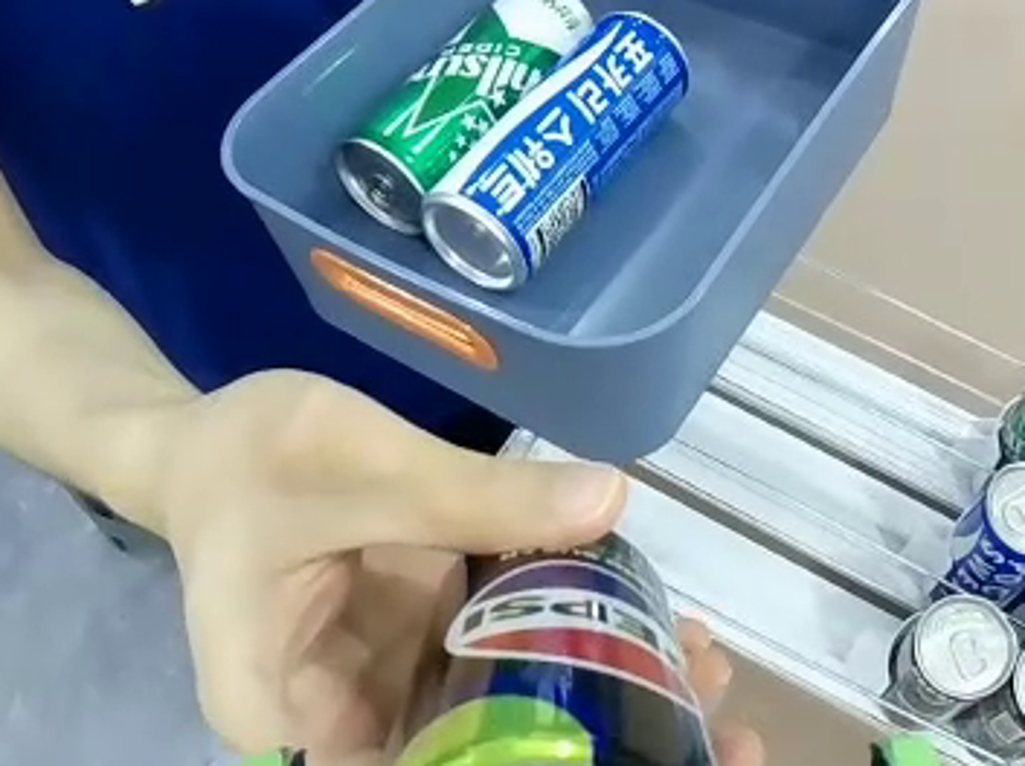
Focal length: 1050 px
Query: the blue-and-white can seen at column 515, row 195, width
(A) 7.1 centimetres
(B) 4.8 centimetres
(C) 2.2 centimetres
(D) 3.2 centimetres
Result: B
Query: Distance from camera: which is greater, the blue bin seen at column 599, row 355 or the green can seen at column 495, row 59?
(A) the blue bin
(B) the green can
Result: B
